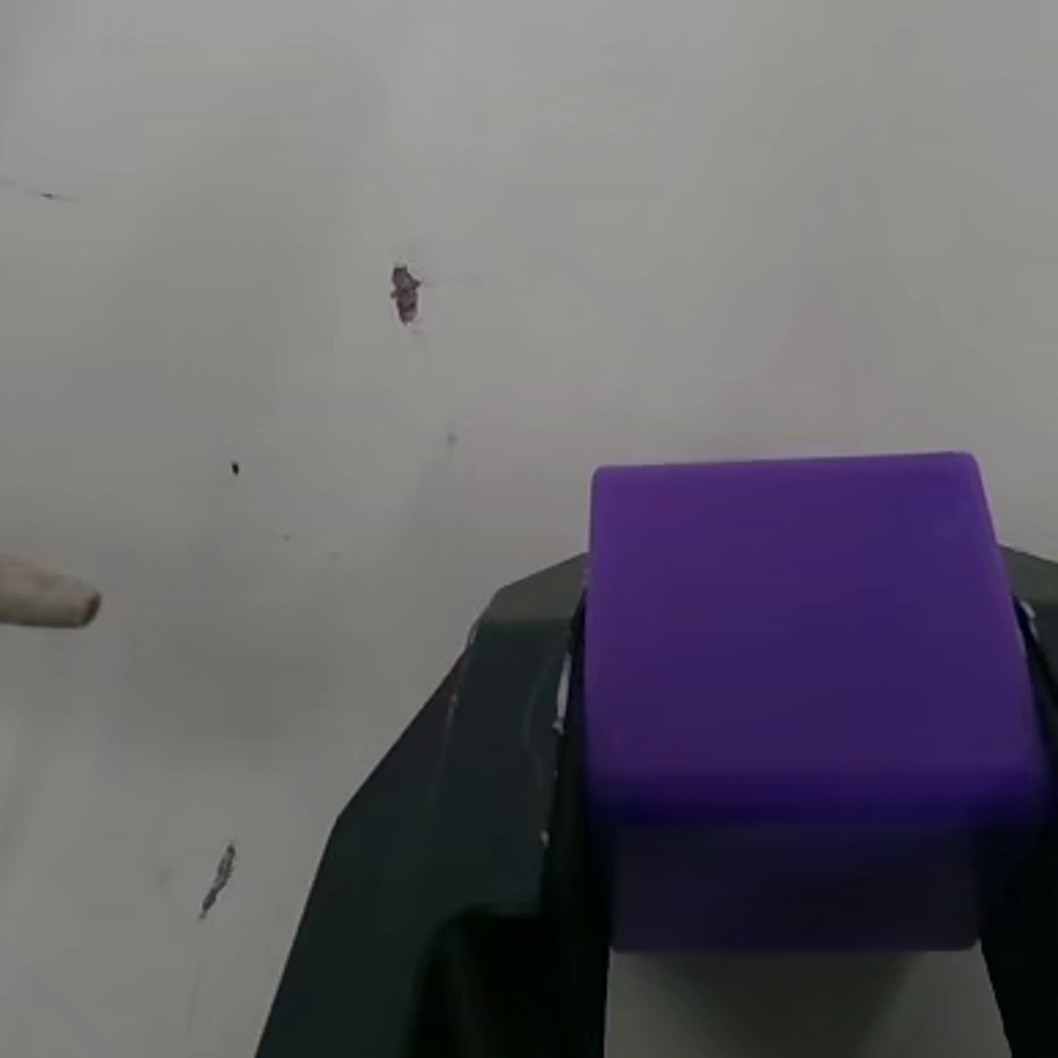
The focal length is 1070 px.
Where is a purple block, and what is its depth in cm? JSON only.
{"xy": [794, 671], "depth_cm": 6.9}
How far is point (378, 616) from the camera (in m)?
0.107
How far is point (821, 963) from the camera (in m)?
0.084
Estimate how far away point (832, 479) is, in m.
0.079
